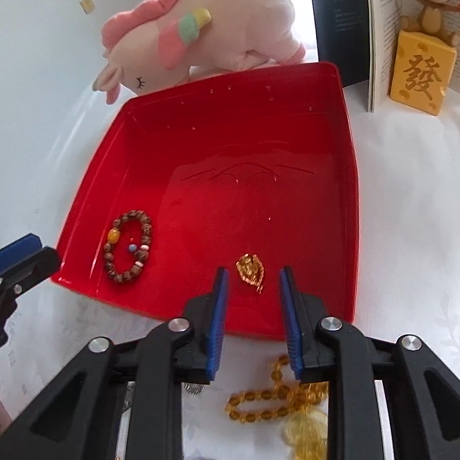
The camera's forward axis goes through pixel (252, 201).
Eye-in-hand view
Output the position of the pendant relative to the camera: x, y, z in inches, axes x right, y down, z forward.
Answer:
(-0.1, 2.0, 8.2)
